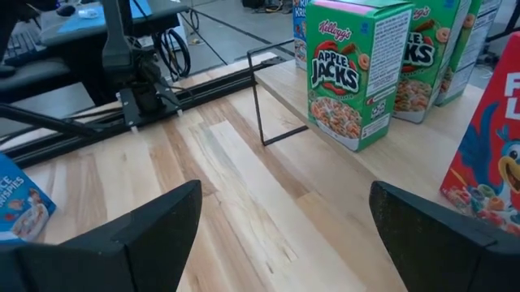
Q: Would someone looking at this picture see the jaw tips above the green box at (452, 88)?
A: no
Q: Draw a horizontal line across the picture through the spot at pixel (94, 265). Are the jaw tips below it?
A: no
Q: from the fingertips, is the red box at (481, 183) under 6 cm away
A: no
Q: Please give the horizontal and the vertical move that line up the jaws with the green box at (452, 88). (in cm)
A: right 19.0 cm, up 1.7 cm
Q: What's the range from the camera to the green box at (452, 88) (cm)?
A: approximately 27.8 cm
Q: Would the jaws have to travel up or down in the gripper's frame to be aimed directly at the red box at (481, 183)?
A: down
